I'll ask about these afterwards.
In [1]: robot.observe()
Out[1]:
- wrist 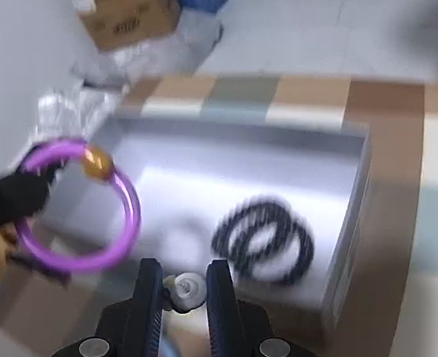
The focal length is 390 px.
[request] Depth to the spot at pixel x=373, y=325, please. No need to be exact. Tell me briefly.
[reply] Depth: 18 cm.
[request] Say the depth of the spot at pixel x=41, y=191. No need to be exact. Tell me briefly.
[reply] 14 cm, roughly.
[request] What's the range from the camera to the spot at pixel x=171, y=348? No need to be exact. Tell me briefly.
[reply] The spot at pixel x=171, y=348 sits about 20 cm away.
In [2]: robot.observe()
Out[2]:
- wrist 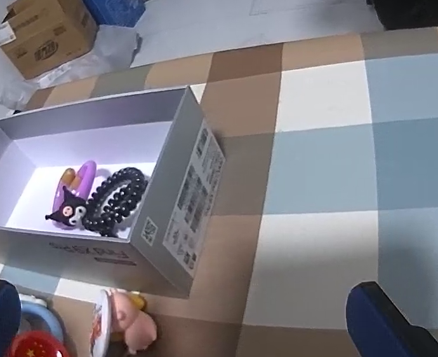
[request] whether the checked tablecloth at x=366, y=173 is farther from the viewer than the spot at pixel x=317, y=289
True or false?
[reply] true
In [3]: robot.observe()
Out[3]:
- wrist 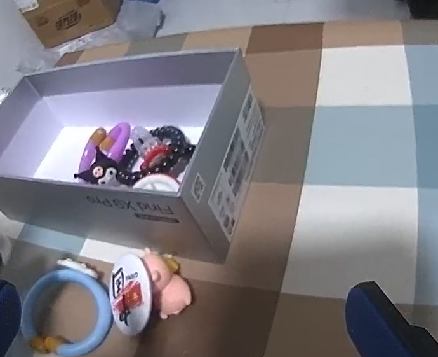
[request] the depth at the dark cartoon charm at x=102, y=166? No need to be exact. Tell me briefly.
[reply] 23 cm, roughly.
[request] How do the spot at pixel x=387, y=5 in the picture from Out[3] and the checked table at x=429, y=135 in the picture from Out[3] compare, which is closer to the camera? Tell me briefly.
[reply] I'd say the checked table at x=429, y=135 in the picture from Out[3].
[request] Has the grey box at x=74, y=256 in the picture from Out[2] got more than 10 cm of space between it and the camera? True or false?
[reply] true
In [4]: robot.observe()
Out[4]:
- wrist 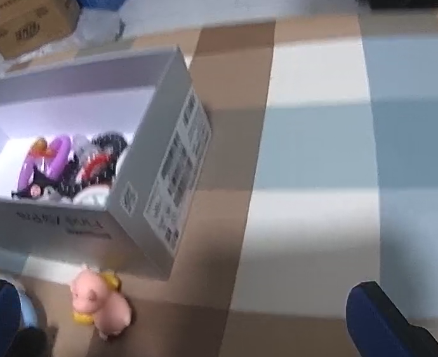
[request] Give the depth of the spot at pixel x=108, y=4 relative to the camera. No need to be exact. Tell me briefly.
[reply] I'd say 126 cm.
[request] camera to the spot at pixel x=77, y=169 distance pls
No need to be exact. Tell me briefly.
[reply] 22 cm, roughly.
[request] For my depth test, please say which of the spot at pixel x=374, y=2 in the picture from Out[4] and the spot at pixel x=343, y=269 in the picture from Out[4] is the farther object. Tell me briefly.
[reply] The spot at pixel x=374, y=2 in the picture from Out[4] lies farther out.
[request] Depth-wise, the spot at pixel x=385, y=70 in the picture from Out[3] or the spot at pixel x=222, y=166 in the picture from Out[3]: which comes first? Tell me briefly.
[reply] the spot at pixel x=222, y=166 in the picture from Out[3]
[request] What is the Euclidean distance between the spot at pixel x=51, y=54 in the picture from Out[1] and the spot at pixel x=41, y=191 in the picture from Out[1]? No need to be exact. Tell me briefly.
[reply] Looks like 109 cm.
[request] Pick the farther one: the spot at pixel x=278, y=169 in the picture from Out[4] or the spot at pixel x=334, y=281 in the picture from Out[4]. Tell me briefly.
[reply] The spot at pixel x=278, y=169 in the picture from Out[4] is the farther one.
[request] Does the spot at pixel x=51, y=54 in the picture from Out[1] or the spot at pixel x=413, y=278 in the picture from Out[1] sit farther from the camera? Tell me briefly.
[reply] The spot at pixel x=51, y=54 in the picture from Out[1] is farther.
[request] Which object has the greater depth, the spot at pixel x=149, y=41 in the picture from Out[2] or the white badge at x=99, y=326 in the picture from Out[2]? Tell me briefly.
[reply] The spot at pixel x=149, y=41 in the picture from Out[2] is further away.
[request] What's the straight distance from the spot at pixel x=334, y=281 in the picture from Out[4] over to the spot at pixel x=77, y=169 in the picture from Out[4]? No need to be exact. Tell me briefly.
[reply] It's about 16 cm.
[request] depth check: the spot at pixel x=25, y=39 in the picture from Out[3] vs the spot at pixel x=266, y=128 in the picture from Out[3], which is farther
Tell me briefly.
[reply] The spot at pixel x=25, y=39 in the picture from Out[3], by depth.
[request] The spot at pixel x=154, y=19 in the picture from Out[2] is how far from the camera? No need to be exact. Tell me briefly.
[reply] 135 cm, roughly.
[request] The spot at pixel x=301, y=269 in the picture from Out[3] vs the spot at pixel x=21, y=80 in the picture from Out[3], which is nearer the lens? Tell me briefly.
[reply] The spot at pixel x=301, y=269 in the picture from Out[3] is nearer the lens.
